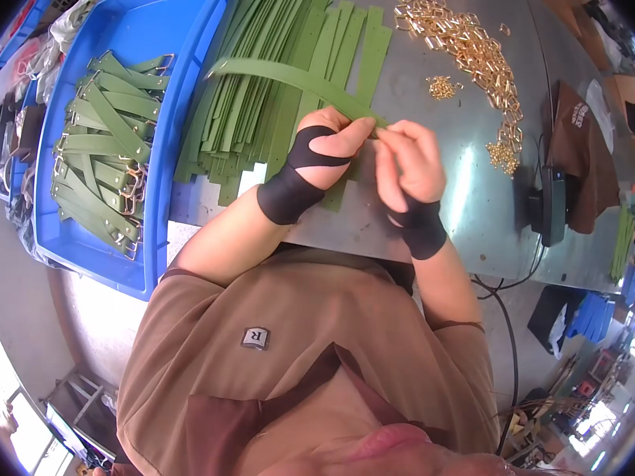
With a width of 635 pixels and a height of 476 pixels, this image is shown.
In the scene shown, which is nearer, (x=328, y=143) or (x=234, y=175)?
(x=328, y=143)

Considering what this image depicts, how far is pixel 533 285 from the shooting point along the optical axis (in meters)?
1.284

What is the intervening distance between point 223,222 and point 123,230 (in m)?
0.180

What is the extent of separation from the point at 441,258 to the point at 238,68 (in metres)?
0.345

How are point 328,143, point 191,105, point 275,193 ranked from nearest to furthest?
point 328,143, point 275,193, point 191,105

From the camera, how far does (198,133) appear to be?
27.2 centimetres

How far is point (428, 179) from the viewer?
0.228 metres

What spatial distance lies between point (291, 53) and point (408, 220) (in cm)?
28.6

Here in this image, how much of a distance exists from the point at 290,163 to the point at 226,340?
0.187 metres

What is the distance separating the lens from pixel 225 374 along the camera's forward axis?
171 mm

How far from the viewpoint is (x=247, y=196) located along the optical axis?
10.72 inches

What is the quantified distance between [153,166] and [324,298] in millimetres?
268

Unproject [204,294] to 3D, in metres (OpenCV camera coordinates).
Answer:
(-0.128, 0.065, 0.251)

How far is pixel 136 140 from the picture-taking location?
23.9 cm

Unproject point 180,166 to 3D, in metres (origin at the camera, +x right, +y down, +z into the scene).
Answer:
(-0.192, -0.100, 0.291)

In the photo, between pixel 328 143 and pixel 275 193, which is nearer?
pixel 328 143

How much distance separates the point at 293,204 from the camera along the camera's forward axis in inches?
10.37

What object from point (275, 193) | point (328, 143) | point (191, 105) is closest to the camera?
point (328, 143)

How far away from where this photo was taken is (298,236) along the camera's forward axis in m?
0.344

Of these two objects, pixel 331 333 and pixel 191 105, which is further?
pixel 191 105

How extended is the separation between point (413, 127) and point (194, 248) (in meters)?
0.297

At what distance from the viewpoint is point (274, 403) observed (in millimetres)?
151

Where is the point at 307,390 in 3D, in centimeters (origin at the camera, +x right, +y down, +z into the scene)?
(-0.8, 12.9, 17.6)
